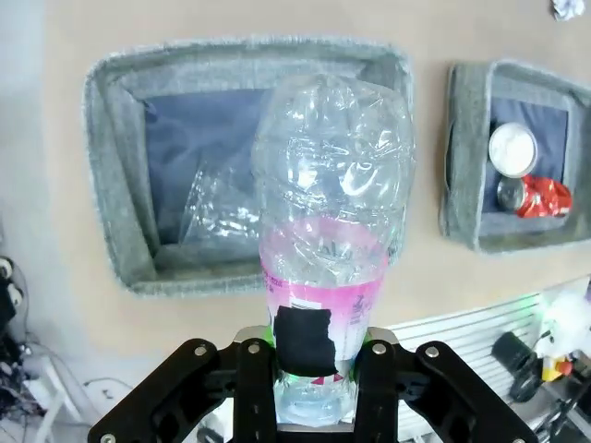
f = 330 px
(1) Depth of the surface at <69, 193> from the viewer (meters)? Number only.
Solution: 0.318
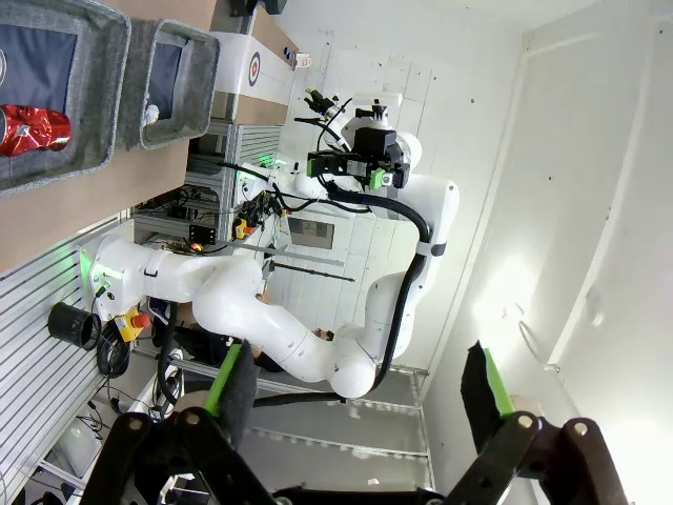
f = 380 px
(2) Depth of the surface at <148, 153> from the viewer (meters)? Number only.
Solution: 0.706
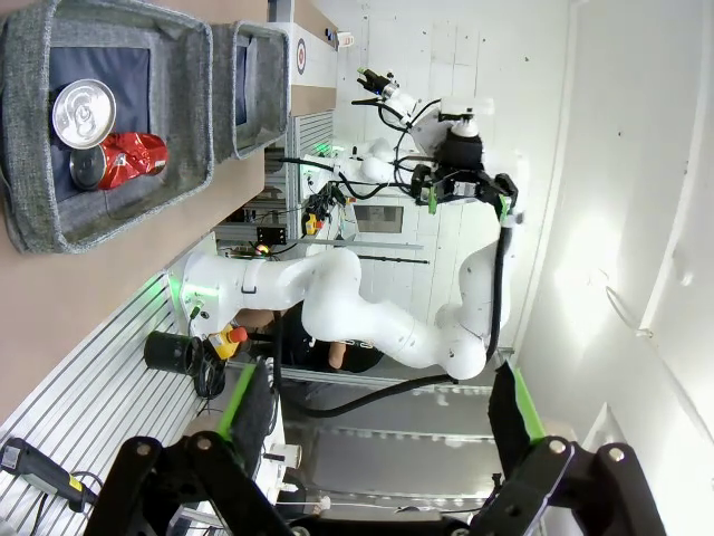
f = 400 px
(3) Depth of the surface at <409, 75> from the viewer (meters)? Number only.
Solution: 3.357
